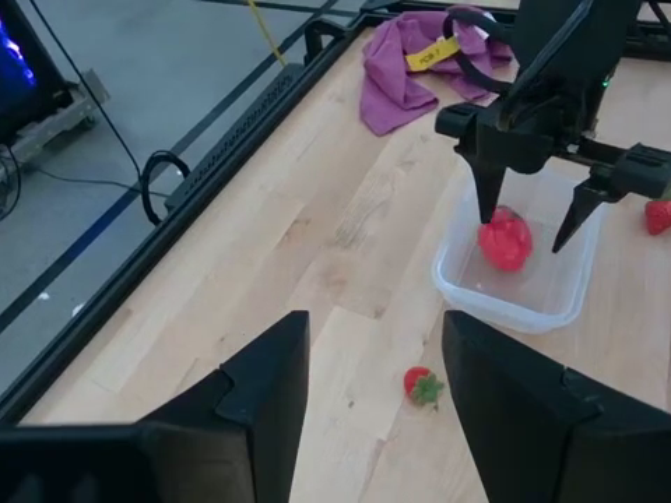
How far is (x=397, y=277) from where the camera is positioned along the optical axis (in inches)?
17.60

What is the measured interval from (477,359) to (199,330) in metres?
0.39

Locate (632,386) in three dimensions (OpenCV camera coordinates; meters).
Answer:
(0.236, 0.108, 0.354)

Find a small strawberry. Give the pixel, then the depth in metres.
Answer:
(421, 384), 0.360 metres

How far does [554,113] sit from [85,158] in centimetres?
225.1

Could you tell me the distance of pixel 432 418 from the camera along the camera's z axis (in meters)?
0.36

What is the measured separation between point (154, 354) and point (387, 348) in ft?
0.72

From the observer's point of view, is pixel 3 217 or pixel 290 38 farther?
pixel 290 38

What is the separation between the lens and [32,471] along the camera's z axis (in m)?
0.04

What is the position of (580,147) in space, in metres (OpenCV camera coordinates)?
(0.181, -0.077, 0.332)

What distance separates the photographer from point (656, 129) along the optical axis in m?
0.54

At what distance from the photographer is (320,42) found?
0.74m

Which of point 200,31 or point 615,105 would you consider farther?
point 200,31

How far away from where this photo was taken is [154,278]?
482 millimetres

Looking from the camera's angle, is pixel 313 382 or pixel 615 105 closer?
pixel 313 382

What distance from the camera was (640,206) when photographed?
46.5 cm

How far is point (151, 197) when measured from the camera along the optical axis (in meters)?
1.70

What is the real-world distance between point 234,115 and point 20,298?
117.2 cm
